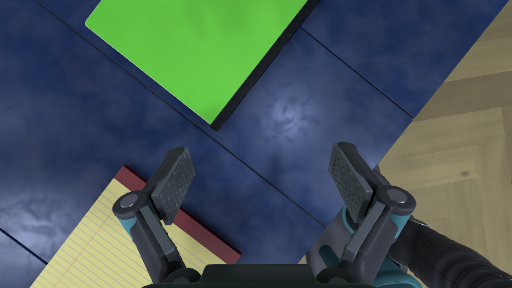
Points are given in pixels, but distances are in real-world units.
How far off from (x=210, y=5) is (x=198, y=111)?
0.481 feet

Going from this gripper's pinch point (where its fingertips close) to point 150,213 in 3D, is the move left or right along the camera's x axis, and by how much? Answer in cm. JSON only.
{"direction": "left", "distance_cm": 5.0}

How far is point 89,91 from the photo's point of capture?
0.907 ft

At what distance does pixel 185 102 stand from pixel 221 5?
142 millimetres

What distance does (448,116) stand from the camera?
103.2cm

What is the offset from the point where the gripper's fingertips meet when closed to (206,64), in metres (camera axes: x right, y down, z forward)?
(-0.071, -0.119, 0.130)

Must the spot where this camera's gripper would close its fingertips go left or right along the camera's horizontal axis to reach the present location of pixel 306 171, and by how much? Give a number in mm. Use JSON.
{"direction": "right", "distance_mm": 71}

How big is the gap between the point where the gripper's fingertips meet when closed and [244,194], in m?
0.161

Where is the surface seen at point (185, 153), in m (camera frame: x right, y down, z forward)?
(-0.046, 0.006, 0.127)

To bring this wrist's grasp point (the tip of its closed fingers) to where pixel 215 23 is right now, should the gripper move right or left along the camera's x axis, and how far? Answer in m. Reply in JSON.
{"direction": "left", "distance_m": 0.059}

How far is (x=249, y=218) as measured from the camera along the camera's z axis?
28.3 centimetres

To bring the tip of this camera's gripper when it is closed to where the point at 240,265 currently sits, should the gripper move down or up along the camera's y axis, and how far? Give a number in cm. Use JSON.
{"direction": "down", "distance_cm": 2.6}

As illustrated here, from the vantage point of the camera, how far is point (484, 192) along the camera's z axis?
3.430 feet

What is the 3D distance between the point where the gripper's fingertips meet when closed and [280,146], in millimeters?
148

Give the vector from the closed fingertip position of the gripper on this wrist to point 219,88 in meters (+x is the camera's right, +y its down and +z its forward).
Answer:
(-0.053, -0.086, 0.130)

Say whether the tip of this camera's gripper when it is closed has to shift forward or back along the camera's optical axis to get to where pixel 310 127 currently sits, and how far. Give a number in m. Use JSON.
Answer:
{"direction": "forward", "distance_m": 0.144}

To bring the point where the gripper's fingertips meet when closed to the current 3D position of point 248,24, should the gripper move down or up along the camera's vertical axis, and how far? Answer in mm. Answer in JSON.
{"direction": "up", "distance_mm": 173}

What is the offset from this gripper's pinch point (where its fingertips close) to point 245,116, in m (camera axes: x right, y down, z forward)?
(-0.018, -0.050, 0.143)

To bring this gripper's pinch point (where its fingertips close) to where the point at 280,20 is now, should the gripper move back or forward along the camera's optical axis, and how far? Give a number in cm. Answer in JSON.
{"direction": "forward", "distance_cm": 12.7}

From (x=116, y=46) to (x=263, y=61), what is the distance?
206 mm
